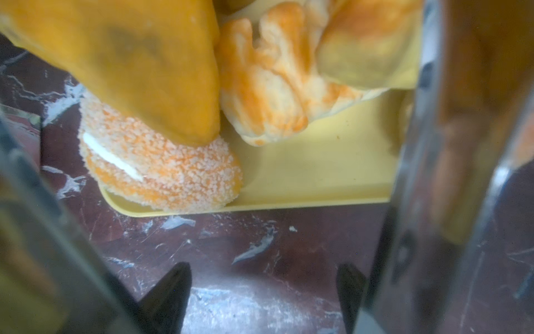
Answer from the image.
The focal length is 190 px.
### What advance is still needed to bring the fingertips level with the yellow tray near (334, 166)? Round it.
around 2 in

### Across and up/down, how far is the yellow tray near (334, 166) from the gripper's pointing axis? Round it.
2 in to the right, then 1 in up

